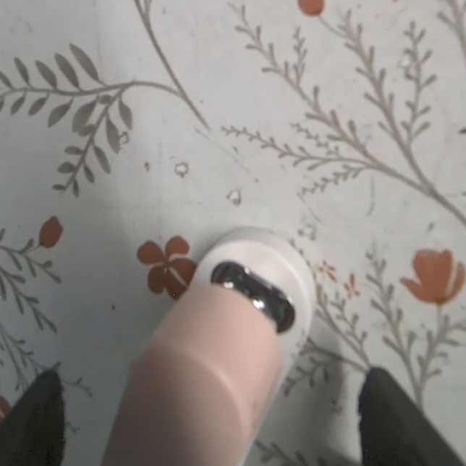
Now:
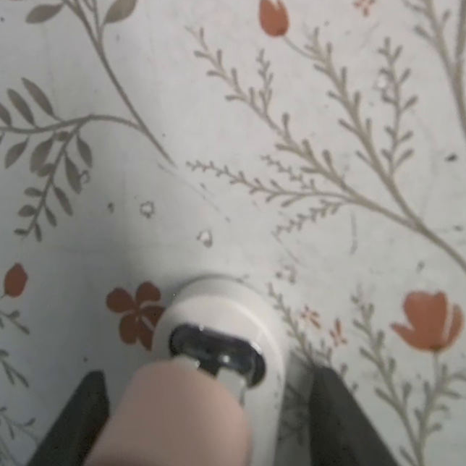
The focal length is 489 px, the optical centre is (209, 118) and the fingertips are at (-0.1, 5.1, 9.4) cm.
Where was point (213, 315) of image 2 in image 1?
[253, 259]
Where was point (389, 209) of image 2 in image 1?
[405, 175]
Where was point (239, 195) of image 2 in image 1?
[268, 158]
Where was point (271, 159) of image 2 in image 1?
[300, 127]
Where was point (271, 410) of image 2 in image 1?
[290, 351]
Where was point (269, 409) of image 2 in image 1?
[288, 350]
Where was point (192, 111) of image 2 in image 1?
[230, 80]
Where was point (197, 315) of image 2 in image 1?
[240, 257]
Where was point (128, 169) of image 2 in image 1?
[166, 132]
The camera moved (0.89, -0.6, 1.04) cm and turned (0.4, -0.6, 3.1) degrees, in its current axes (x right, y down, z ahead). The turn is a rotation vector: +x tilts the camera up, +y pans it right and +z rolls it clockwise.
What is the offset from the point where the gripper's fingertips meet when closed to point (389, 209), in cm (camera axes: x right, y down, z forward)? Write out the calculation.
Same point in image 1: (405, 175)
Lens distortion: small
With the camera's turn undone = (405, 175) rotated by (-0.4, 0.6, -3.1) degrees = (414, 168)
Shift in y = 168 - 209 = -41 px
Pixels from centre = 168 - 118 = 50 px
Depth = (focal length * move down - pixels from centre * move ahead) / shift = (489 * (-0.6) - 50 * 1.04) / (-41) = (-293.4 - 52) / (-41) = -345.4 / (-41) = 8.4 cm
Right of the camera = (x - centre x) * depth / focal length = (389 - 209) * 8.4 / 489 = 3.1 cm
Down from the camera = (y - centre y) * depth / focal length = (209 - 118) * 8.4 / 489 = 1.6 cm
Offset = (right, down, depth) - fingertips = (3.1, 1.6, 8.4) - (-0.1, 5.1, 9.4) = (3.2, -3.5, -1.0) cm
Would the fingertips close on that exact spot? no
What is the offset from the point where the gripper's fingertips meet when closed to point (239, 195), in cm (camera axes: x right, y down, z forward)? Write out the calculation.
Same point in image 1: (268, 158)
Lens distortion: small
With the camera's turn undone = (268, 158) rotated by (-0.4, 0.6, -3.1) degrees = (275, 158)
Shift in y = 158 - 195 = -37 px
Pixels from centre = 158 - 118 = 40 px
Depth = (focal length * move down - pixels from centre * move ahead) / shift = (489 * (-0.6) - 40 * 1.04) / (-37) = (-293.4 - 41.6) / (-37) = -335 / (-37) = 9.1 cm
Right of the camera = (x - centre x) * depth / focal length = (239 - 209) * 9.1 / 489 = 0.6 cm
Down from the camera = (y - centre y) * depth / focal length = (195 - 118) * 9.1 / 489 = 1.4 cm
Offset = (right, down, depth) - fingertips = (0.6, 1.4, 9.1) - (-0.1, 5.1, 9.4) = (0.7, -3.7, -0.3) cm
Would the fingertips close on that exact spot? no
